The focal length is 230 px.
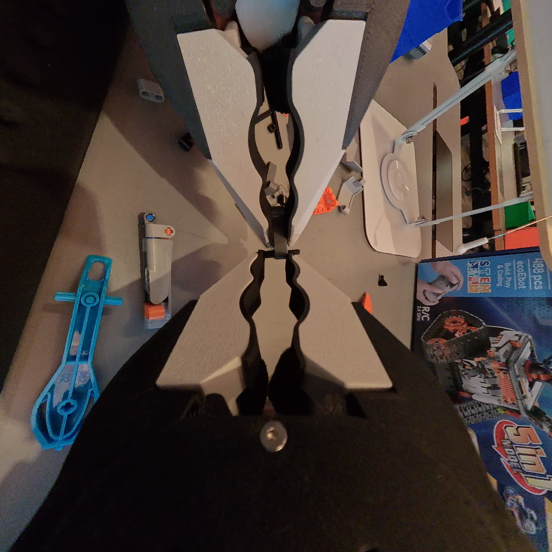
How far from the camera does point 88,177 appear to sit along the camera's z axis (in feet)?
0.45

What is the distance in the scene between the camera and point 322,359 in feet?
0.23

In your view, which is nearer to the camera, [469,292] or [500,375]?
[500,375]

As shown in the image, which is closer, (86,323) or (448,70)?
(86,323)

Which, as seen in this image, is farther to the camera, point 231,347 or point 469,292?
point 469,292

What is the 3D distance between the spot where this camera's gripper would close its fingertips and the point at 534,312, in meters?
0.33

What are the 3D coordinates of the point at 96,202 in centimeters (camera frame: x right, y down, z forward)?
(-10.7, -4.4, 13.8)

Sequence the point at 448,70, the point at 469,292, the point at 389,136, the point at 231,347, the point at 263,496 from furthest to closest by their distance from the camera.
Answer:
the point at 448,70 > the point at 389,136 > the point at 469,292 > the point at 231,347 > the point at 263,496

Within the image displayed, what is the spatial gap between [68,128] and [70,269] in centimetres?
7.4

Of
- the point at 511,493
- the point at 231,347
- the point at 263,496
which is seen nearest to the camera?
the point at 263,496

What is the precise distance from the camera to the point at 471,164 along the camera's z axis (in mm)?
1619

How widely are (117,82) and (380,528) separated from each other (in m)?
0.23

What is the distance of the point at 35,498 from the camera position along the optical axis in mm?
114

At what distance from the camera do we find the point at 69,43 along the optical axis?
121 millimetres

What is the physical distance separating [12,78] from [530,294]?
0.47m

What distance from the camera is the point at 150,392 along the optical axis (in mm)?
61

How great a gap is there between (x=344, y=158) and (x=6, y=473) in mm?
360

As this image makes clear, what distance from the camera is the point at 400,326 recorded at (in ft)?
1.13

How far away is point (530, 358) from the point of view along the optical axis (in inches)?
10.30

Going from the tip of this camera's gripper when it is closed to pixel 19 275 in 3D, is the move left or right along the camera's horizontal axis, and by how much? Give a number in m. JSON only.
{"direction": "left", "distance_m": 0.119}

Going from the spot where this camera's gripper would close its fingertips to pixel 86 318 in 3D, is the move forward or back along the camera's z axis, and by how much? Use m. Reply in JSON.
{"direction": "back", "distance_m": 0.032}

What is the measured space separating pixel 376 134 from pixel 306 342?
377mm

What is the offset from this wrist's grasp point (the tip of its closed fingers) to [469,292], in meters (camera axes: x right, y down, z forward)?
(0.269, 0.038, 0.171)

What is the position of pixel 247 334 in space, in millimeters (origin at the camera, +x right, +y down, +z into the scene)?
(-9, 20, 78)

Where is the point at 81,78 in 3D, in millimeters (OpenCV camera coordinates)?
(-105, -107, 125)

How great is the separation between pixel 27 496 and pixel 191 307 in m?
0.13

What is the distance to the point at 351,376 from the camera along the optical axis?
0.215 feet
